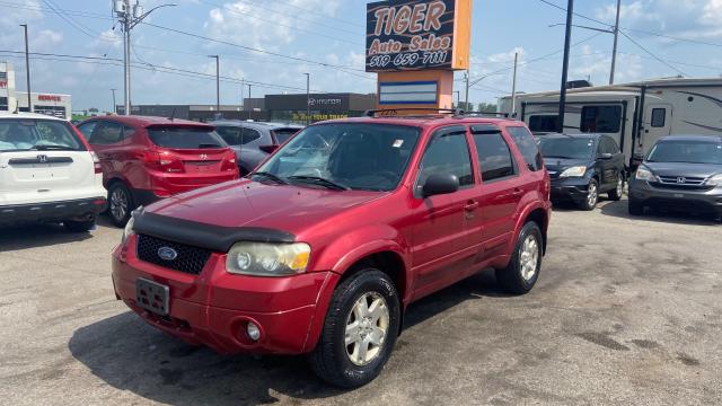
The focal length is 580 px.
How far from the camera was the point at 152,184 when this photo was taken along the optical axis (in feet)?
27.0

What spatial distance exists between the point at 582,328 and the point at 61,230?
284 inches

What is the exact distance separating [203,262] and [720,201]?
994cm

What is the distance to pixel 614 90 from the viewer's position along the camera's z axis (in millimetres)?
19234

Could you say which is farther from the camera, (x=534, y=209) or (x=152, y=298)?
(x=534, y=209)

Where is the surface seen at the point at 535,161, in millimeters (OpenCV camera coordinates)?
(1870, -442, 6246)

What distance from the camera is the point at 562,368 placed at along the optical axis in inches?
162

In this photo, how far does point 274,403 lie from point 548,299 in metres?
3.27

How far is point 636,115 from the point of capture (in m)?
18.0

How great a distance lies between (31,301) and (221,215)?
2.83 metres

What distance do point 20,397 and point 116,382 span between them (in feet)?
1.75

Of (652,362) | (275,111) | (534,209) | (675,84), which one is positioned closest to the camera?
(652,362)

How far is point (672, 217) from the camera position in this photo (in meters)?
11.6

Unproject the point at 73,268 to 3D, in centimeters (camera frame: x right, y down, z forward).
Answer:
(-315, 72, 639)

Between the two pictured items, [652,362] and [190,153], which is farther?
[190,153]

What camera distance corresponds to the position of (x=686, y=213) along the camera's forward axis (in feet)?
38.4

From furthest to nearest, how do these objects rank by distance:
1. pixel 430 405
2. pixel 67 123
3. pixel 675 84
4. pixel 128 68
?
pixel 128 68, pixel 675 84, pixel 67 123, pixel 430 405

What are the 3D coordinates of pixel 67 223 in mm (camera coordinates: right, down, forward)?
(-4152, 295, 8227)

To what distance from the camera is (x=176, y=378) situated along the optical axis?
3.80m

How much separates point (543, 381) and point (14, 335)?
3.93 meters

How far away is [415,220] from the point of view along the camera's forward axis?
4121mm

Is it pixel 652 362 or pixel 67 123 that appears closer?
pixel 652 362

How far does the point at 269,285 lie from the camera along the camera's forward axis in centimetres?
320
